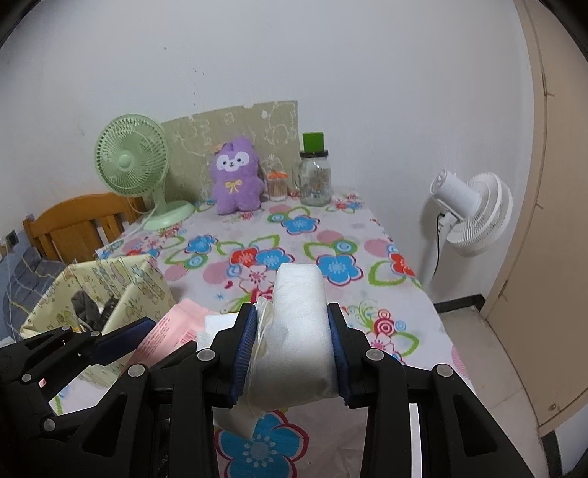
### What's the depth of the spot at (242, 137) in this frame?
640 mm

### What's the camera depth reading for the spot at (279, 241)?
465 mm

### So how far away from us is the spot near (297, 333) in this picture?
89 mm

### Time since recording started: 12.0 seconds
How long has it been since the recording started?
It has been 12.0 seconds since the recording started.

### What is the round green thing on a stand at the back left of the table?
It is a green desk fan.

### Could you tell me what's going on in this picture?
A black robotic gripper is holding a whitish, translucent item over a table with a floral cloth, with a fan, a plush toy, a jar and a box around it.

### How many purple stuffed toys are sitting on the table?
There is one purple stuffed toy on the table.

### Can you tell how far the spot at (198, 218) is from the camera?
602 mm

